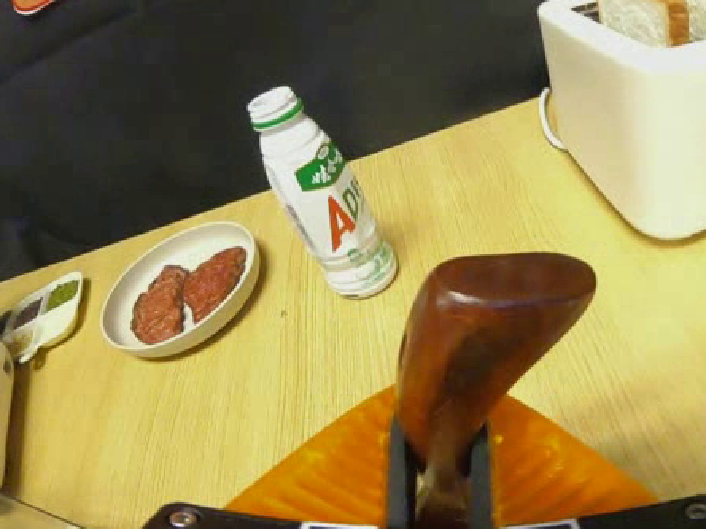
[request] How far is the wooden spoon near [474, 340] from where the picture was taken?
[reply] ~3.3 in.
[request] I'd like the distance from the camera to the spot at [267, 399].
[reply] ~15.2 in.
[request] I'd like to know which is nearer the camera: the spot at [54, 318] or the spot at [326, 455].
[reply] The spot at [326, 455].
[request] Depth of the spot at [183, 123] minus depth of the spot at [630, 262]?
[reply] ~13.4 in.
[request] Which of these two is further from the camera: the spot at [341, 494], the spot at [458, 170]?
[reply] The spot at [458, 170].
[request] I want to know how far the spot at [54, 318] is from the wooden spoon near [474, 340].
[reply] ~26.2 in.
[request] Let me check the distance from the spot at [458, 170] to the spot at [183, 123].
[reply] ~15.8 in.
